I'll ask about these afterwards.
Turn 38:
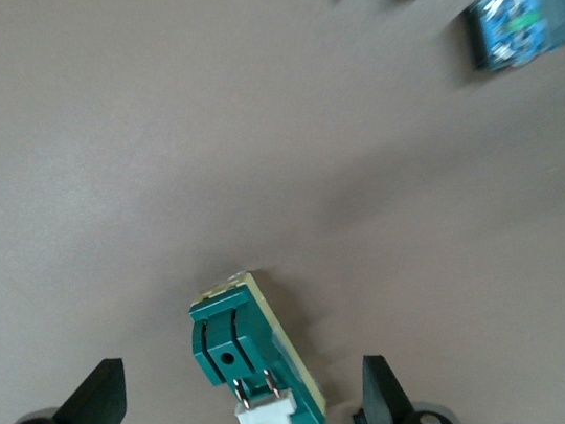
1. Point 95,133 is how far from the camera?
Depth: 10.3 inches.
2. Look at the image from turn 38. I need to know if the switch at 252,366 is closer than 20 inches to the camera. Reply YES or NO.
YES
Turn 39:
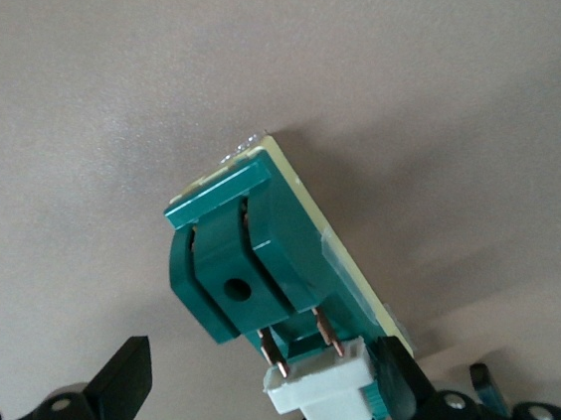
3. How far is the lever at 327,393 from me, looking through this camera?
About 5.2 inches from the camera.
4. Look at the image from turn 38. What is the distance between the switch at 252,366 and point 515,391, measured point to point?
approx 7.3 inches
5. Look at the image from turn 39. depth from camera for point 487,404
Roughly 6.3 inches.
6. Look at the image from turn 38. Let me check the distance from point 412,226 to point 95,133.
Approximately 8.3 inches.
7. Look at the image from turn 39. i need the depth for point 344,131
Roughly 5.5 inches.
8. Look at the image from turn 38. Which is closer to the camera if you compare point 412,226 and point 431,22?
Point 431,22 is nearer.
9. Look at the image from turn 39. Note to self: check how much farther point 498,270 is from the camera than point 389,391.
Approximately 0.8 inches.
